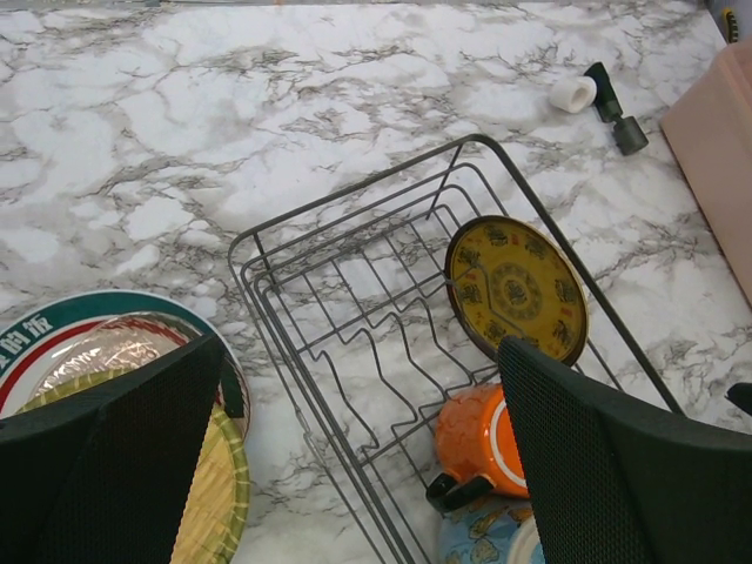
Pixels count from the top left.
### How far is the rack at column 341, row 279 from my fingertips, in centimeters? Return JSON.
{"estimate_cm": 30.4}

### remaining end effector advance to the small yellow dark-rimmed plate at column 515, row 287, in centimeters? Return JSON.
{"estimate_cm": 17.7}

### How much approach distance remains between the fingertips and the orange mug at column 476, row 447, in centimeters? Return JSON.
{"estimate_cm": 4.3}

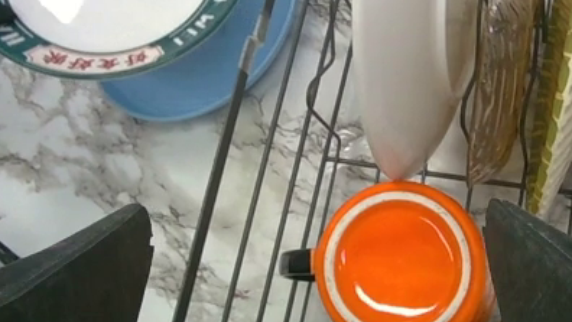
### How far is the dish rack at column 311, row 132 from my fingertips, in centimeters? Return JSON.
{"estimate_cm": 27.9}

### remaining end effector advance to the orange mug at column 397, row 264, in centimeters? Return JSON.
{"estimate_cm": 4.6}

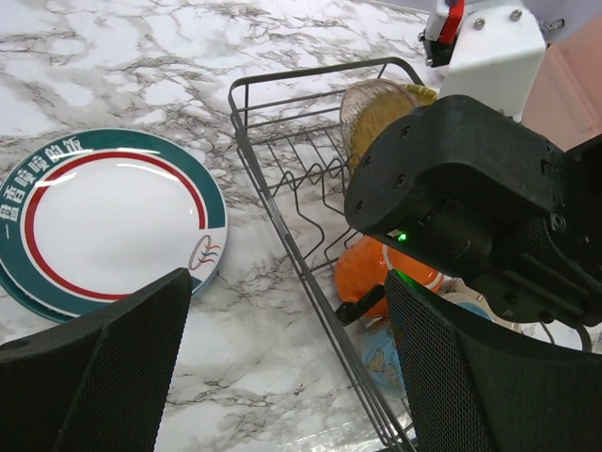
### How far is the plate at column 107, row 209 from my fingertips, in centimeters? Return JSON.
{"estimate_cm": 28.6}

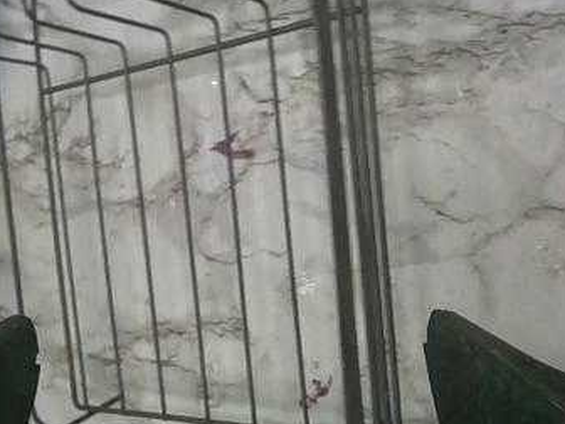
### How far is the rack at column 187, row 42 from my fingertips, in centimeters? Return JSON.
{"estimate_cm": 25.0}

